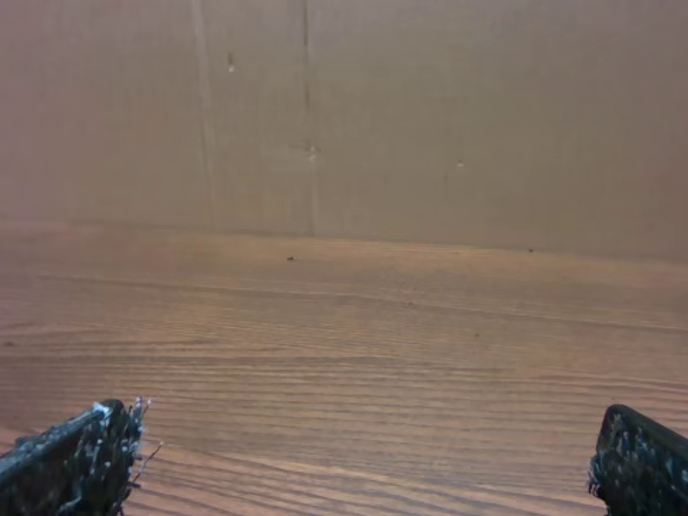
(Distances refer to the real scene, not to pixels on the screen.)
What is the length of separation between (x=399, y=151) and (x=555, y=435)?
384 mm

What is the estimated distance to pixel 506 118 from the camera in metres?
0.548

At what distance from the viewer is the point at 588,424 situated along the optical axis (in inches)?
12.92

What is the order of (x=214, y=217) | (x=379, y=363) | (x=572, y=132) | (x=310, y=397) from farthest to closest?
(x=214, y=217) > (x=572, y=132) > (x=379, y=363) > (x=310, y=397)

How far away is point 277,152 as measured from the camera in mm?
625

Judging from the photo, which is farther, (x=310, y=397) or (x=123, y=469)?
(x=310, y=397)

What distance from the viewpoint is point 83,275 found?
56.7 centimetres

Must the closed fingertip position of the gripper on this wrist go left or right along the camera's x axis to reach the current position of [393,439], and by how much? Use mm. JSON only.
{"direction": "right", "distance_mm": 29}

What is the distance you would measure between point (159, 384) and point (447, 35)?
0.471 meters

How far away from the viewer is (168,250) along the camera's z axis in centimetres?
63.1

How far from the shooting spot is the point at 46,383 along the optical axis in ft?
1.293

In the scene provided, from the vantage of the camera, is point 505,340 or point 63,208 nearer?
point 505,340

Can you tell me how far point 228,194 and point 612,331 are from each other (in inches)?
19.92

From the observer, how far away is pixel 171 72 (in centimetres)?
61.2

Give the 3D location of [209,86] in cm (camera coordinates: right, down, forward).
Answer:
(-17.2, -22.1, 60.9)

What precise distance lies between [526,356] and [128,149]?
0.585 m

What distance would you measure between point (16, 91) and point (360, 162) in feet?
1.611

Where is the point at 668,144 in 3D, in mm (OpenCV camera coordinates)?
(382, -134, 519)

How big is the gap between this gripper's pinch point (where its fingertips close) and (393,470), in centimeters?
23.5

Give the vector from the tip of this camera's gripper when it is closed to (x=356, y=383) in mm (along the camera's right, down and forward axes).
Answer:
(4, 68, 286)

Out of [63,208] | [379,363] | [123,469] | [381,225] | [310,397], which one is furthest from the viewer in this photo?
[63,208]

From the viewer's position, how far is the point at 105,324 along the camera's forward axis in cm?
47.2

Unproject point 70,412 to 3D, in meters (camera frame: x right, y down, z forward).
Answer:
(-0.205, 0.116, 0.362)

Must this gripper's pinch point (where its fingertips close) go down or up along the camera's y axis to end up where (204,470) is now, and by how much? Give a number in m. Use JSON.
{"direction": "down", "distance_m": 0.105}

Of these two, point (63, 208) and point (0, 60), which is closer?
point (0, 60)

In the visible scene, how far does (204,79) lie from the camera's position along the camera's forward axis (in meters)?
0.607

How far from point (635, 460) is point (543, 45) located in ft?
1.772
